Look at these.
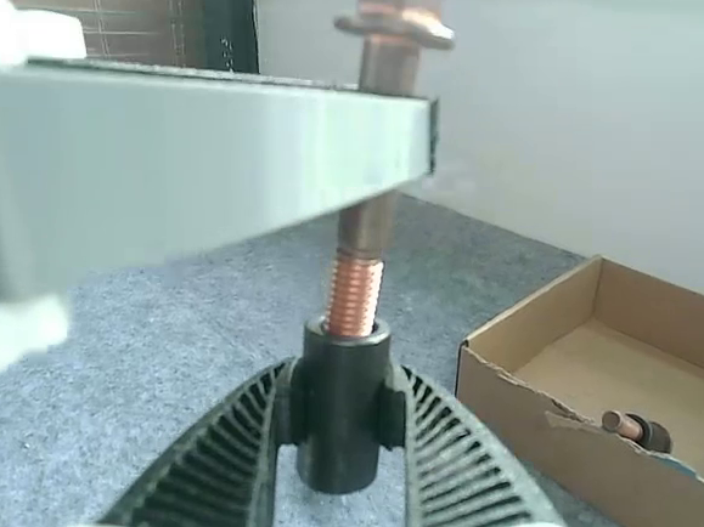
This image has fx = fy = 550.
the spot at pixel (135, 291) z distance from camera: 44 centimetres.
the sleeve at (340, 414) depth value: 11 centimetres.
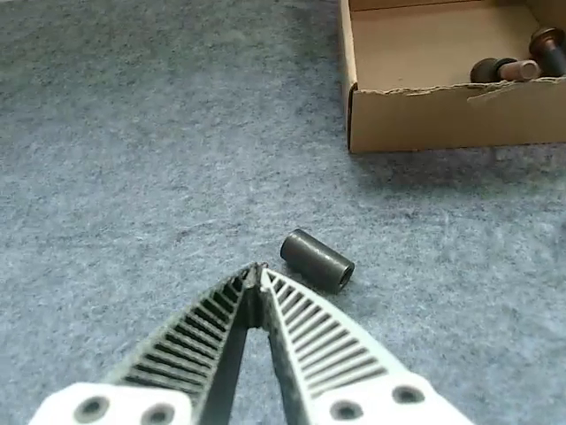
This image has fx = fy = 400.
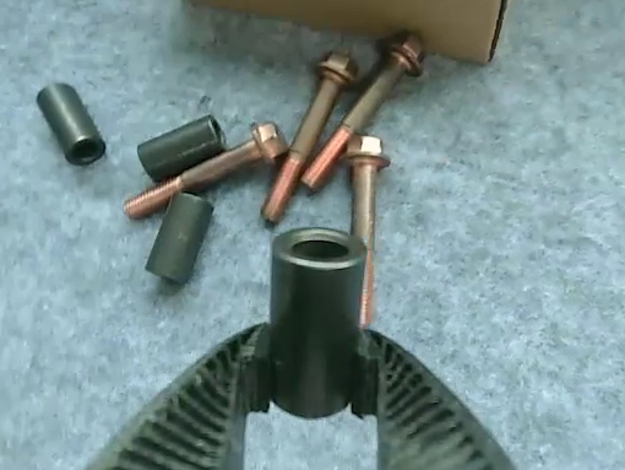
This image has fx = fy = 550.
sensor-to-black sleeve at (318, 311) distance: 10 centimetres.
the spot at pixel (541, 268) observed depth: 21 centimetres.
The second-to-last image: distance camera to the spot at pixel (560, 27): 26 centimetres.
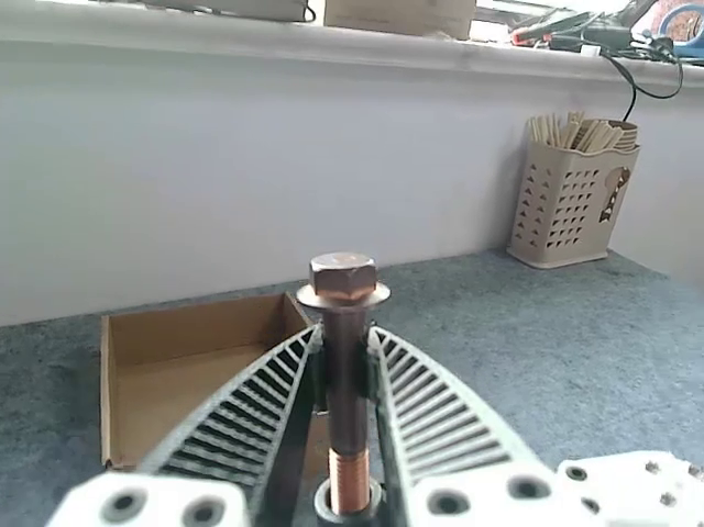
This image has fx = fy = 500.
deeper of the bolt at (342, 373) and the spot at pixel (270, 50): The spot at pixel (270, 50).
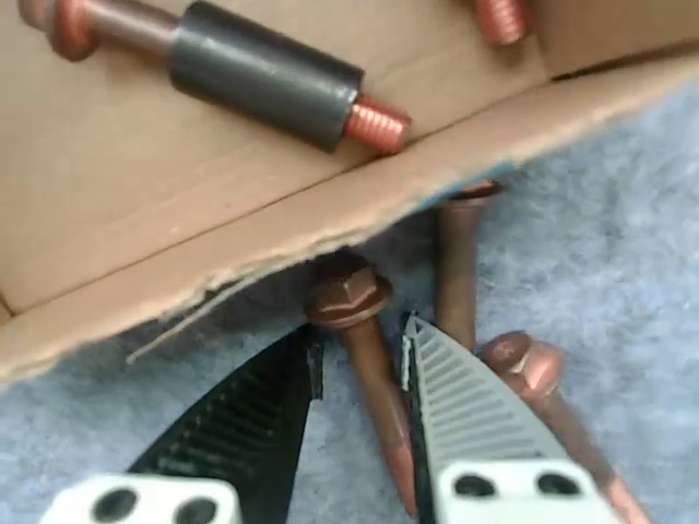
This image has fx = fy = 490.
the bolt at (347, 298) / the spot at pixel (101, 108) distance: 7 centimetres.
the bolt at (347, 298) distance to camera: 10 centimetres.
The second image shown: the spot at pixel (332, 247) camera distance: 21 centimetres.
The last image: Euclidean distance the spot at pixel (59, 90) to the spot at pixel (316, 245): 8 centimetres.
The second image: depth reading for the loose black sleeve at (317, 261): 19 centimetres.
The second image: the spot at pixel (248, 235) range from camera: 22 centimetres.
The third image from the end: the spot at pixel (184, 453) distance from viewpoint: 9 centimetres.
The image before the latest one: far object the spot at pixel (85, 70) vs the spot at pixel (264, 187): The spot at pixel (264, 187).
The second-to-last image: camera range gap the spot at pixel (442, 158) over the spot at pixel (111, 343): 22 centimetres.
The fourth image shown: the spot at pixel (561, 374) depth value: 45 centimetres.
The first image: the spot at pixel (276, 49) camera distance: 73 centimetres.
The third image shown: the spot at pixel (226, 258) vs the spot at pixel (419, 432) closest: The spot at pixel (419, 432).
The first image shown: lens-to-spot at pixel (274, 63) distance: 74 centimetres.
